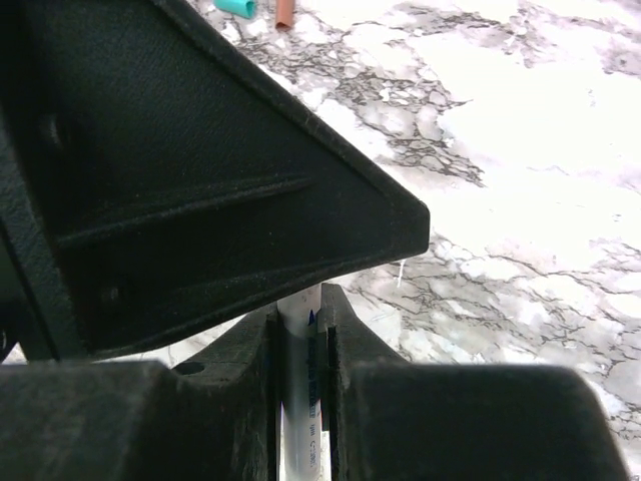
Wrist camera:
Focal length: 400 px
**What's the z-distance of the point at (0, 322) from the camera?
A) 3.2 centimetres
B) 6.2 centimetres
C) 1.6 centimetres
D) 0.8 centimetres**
B

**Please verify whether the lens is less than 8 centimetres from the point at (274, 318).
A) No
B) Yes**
A

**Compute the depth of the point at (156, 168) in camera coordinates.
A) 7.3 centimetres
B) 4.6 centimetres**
A

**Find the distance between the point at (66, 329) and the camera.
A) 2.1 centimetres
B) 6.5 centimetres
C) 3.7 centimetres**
B

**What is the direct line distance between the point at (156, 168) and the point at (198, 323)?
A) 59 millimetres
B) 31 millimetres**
B

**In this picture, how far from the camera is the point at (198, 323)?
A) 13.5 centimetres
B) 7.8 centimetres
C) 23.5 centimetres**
B

